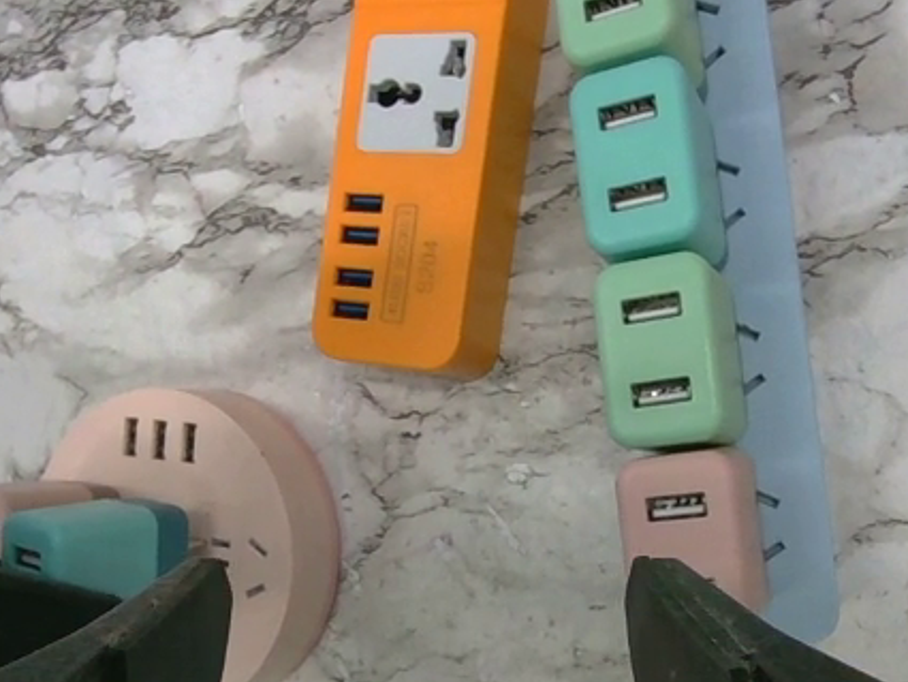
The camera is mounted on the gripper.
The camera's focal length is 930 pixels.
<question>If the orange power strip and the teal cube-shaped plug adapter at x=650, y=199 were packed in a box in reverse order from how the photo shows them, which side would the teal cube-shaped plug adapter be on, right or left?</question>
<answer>left</answer>
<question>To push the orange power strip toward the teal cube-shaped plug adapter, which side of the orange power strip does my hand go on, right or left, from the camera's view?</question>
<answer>left</answer>
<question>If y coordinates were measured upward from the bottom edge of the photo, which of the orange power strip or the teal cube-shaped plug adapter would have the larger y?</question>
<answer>the orange power strip</answer>
